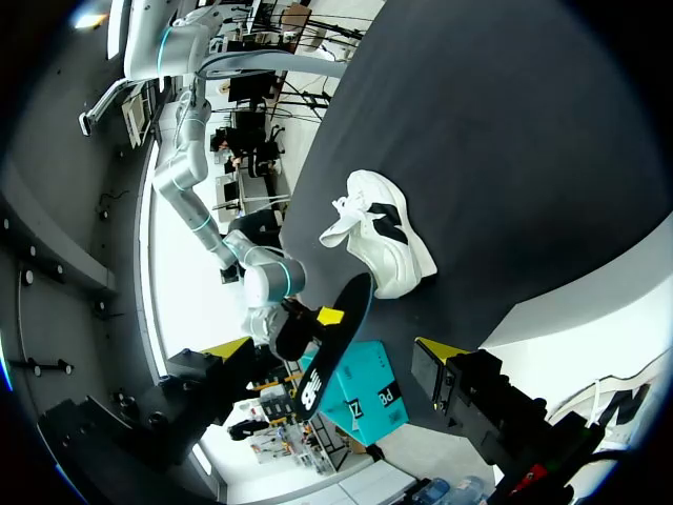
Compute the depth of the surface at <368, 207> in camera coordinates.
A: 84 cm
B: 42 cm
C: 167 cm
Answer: B
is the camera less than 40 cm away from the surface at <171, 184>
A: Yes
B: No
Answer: B
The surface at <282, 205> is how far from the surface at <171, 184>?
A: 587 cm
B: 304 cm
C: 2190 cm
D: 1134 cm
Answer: B
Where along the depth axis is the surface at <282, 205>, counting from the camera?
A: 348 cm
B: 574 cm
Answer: A
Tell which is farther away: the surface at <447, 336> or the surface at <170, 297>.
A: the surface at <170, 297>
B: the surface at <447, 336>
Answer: A
